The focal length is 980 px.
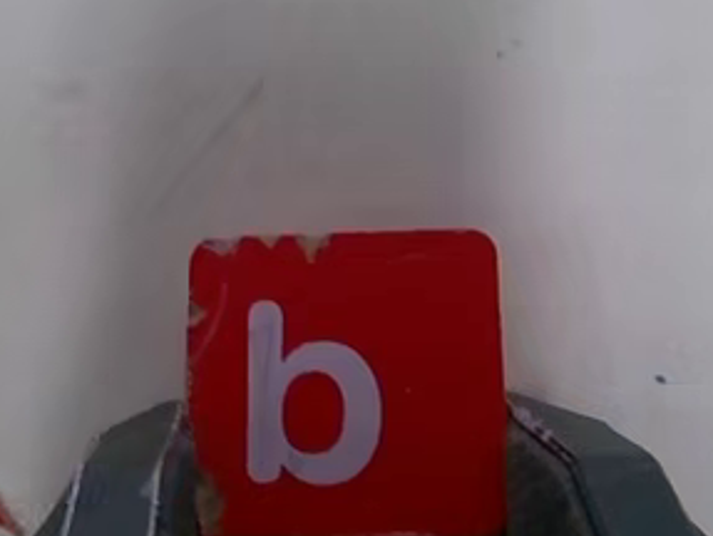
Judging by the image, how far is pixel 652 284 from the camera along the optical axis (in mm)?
111

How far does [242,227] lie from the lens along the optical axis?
115 mm

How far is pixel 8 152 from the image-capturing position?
0.392 feet

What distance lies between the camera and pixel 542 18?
0.391ft

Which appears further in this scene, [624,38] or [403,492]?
[624,38]

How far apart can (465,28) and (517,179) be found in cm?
2.0

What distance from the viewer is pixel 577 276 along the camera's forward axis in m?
0.112

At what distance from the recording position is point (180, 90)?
12.0cm

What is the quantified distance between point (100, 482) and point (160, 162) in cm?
5.3

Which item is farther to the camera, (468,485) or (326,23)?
(326,23)

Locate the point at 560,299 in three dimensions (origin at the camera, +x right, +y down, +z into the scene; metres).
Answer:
(0.022, 0.004, 0.112)

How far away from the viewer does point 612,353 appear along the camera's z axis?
109mm

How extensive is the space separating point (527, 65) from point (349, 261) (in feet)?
0.121

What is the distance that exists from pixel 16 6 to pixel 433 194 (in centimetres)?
5.9

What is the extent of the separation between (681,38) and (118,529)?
0.087 meters

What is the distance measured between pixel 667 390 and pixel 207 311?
0.050 metres

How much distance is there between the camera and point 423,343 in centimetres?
9.5

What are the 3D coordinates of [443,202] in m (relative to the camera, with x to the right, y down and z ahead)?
(0.010, -0.007, 0.115)

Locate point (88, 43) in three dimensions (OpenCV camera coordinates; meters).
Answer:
(-0.034, -0.028, 0.123)

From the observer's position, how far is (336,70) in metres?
0.119
